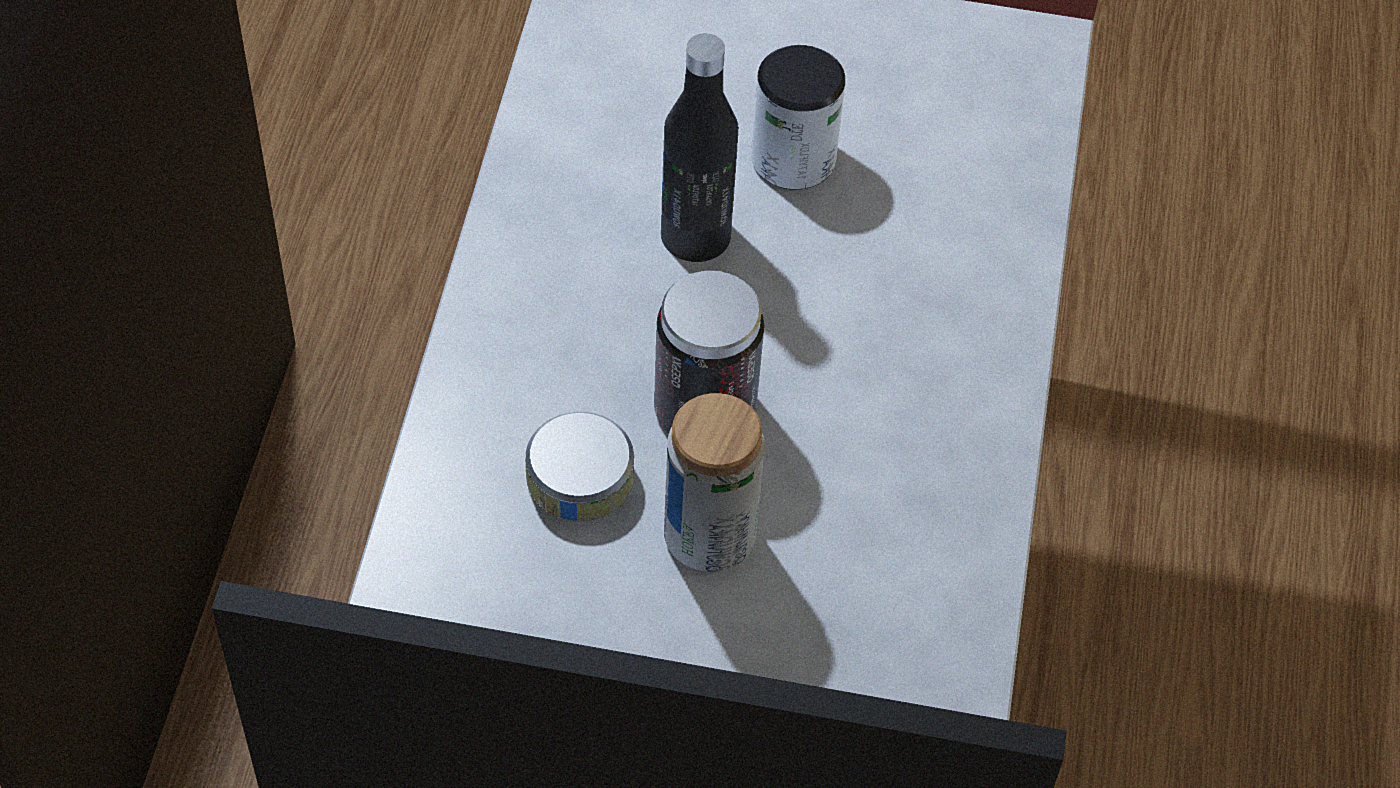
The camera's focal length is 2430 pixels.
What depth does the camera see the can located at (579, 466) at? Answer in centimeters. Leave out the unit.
189
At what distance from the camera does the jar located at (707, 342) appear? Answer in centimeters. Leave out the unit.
184
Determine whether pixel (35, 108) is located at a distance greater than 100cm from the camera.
yes
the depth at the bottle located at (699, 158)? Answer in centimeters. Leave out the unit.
194
